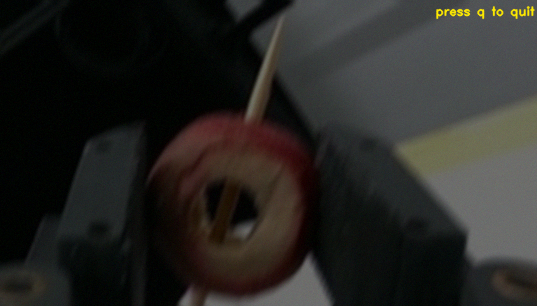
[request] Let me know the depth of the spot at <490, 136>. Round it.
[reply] I'd estimate 0.5 meters.
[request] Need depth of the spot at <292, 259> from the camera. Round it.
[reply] I'd say 0.1 meters.
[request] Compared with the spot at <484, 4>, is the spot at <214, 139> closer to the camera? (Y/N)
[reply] Y
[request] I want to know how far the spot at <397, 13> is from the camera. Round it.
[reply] Roughly 1.6 meters from the viewpoint.
